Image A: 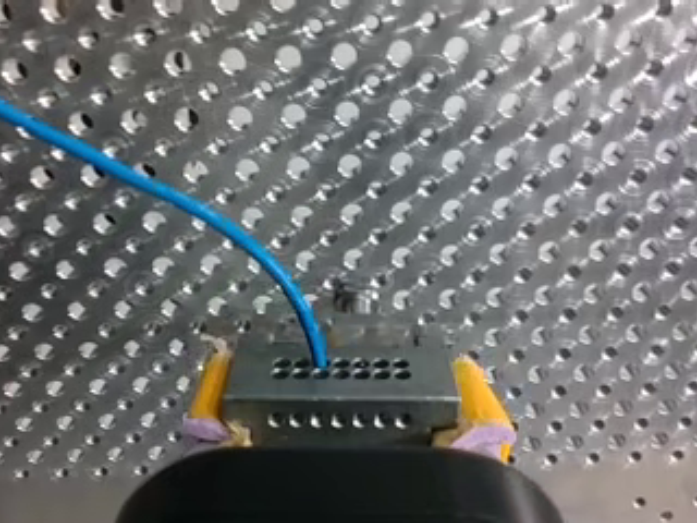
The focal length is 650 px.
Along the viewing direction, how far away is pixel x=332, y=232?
Approximately 266 millimetres
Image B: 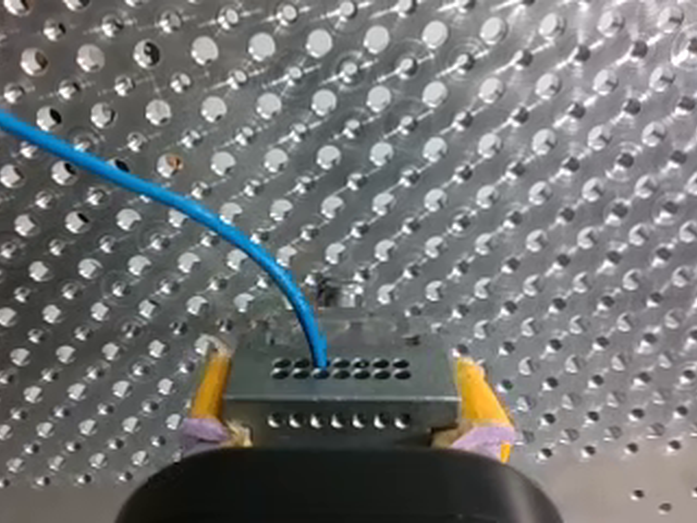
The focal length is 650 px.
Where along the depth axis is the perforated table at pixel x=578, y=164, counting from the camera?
Approximately 249 millimetres
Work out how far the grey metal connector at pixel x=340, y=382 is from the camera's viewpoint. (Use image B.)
Approximately 121 millimetres
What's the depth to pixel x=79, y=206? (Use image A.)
Approximately 262 millimetres
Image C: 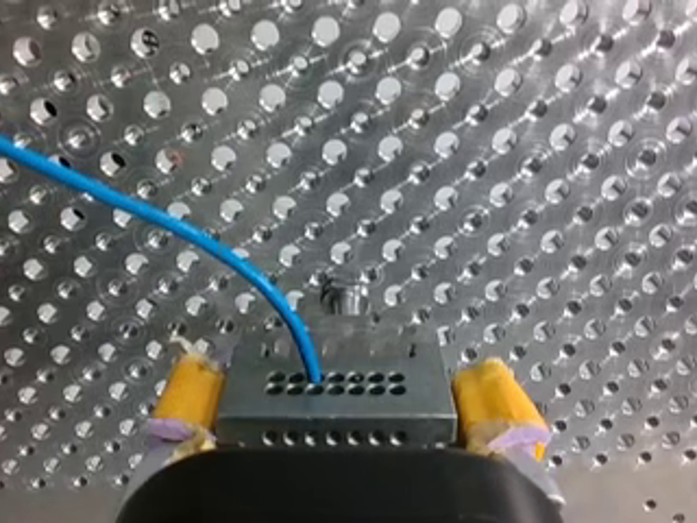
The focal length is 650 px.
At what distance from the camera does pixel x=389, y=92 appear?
Approximately 225 millimetres
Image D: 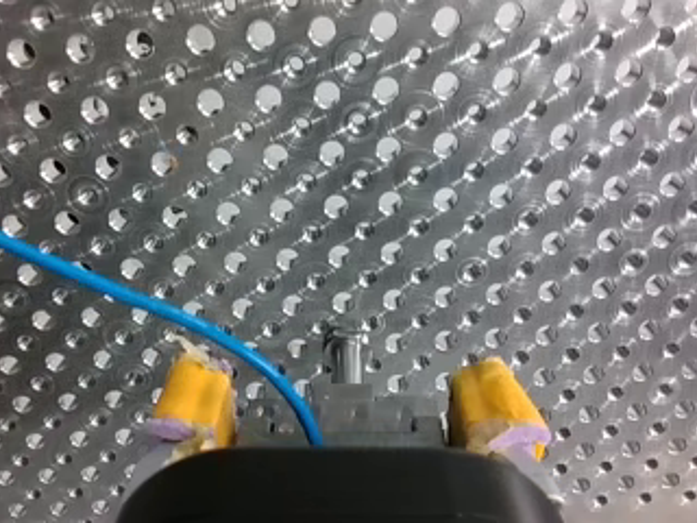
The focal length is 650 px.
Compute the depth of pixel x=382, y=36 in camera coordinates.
Approximately 216 millimetres
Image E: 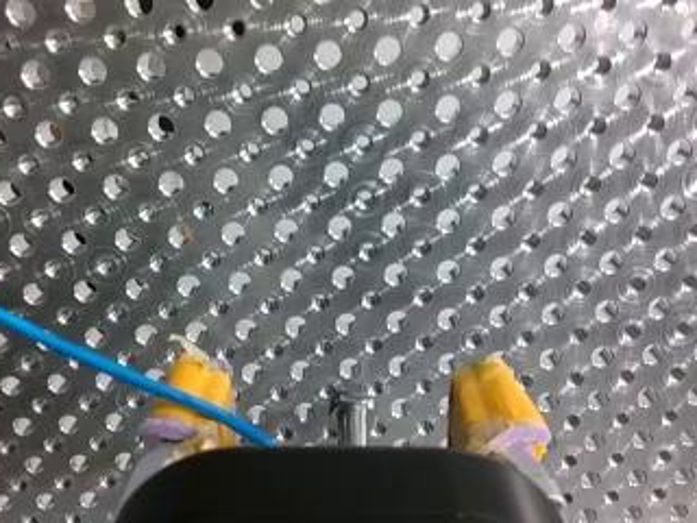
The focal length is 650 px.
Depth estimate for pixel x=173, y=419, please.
Approximately 116 millimetres
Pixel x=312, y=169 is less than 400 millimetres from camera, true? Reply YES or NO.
YES
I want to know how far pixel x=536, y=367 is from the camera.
Approximately 263 millimetres
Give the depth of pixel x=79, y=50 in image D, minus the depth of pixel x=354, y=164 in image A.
-36 millimetres
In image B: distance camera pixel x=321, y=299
Approximately 270 millimetres
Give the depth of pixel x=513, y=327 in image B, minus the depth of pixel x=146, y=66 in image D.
60 millimetres
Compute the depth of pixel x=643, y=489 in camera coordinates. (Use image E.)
Approximately 284 millimetres
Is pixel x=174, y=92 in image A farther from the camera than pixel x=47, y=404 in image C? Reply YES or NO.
NO
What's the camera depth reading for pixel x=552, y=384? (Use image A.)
Approximately 297 millimetres
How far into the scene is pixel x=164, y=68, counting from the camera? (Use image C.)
Approximately 222 millimetres
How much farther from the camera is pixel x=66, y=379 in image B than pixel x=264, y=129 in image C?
55 millimetres
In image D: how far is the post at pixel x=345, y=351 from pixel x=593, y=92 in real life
Approximately 128 millimetres
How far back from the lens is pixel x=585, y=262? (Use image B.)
Approximately 267 millimetres
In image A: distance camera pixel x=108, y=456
Approximately 316 millimetres
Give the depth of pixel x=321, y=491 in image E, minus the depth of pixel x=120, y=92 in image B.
-154 millimetres
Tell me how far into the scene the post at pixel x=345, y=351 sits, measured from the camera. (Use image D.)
Approximately 255 millimetres
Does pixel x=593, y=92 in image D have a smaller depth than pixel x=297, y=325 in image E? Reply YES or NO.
YES
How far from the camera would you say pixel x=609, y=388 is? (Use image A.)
Approximately 299 millimetres
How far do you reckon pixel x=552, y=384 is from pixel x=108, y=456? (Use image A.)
Approximately 214 millimetres
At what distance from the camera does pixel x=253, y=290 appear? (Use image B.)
Approximately 269 millimetres
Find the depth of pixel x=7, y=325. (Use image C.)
Approximately 265 millimetres
